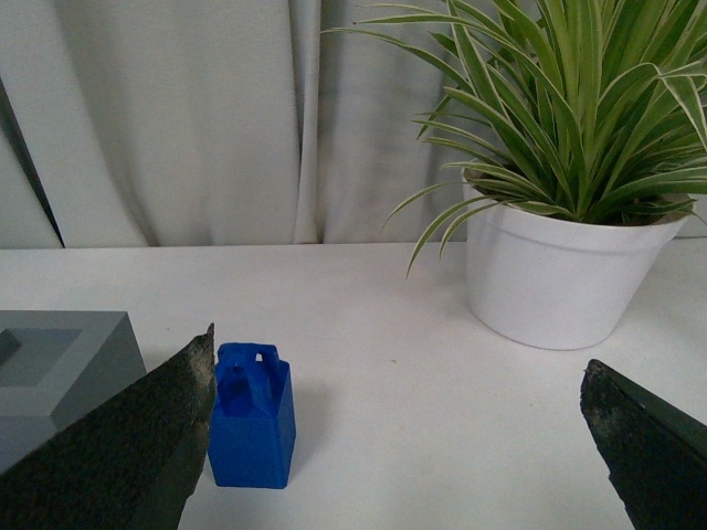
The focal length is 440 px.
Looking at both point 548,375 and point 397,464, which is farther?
point 548,375

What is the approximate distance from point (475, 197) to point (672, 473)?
0.30m

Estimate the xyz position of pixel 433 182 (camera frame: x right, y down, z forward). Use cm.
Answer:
(9.6, -10.6, 53.2)

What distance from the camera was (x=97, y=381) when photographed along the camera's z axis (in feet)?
0.85

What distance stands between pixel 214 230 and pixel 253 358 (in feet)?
1.14

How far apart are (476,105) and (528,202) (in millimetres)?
83

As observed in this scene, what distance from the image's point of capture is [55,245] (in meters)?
0.56

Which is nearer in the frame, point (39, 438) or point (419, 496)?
point (39, 438)

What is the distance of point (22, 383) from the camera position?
0.26 meters

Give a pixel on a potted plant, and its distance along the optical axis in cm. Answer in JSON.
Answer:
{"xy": [554, 266], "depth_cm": 34.3}

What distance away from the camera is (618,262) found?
0.33 metres

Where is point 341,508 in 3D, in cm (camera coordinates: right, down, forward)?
(-0.7, 14.5, 26.6)

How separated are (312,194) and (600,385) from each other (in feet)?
1.50

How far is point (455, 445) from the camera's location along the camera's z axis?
30.6cm

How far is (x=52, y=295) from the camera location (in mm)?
472

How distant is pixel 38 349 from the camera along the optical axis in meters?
0.29

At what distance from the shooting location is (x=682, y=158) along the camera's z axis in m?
0.32

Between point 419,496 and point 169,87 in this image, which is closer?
point 419,496
